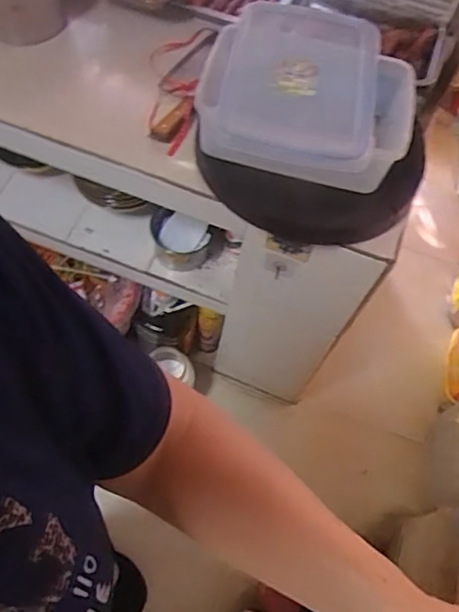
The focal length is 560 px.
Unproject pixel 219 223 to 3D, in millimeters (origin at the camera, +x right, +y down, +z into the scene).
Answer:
(-17, -140, 943)

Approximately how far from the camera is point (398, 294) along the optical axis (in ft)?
5.938

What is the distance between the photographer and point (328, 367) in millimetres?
1732

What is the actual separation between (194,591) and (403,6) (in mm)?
1431

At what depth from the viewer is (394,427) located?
1615 millimetres

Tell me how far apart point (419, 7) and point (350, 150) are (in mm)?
568

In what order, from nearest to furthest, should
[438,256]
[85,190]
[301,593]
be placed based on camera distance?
[301,593] → [85,190] → [438,256]

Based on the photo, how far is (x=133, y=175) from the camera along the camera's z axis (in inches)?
36.21

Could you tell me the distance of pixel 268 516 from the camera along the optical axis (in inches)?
16.29

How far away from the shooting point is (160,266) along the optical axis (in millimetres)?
1247

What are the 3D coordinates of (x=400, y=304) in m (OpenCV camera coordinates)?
(0.542, -0.008, 1.805)

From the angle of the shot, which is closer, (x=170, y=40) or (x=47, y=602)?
(x=47, y=602)

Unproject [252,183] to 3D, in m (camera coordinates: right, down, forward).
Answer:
(0.036, -0.193, 0.881)

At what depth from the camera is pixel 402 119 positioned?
3.156 ft

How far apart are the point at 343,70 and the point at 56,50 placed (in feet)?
1.798

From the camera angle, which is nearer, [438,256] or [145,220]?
[145,220]

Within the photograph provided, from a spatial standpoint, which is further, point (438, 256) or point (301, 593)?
point (438, 256)

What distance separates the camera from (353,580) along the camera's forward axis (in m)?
0.388

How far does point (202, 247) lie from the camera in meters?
1.220

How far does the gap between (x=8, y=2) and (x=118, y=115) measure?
0.254 metres

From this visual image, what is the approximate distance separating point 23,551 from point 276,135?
2.083 ft

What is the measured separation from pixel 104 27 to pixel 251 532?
0.968m

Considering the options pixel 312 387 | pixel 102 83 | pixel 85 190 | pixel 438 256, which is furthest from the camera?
pixel 438 256
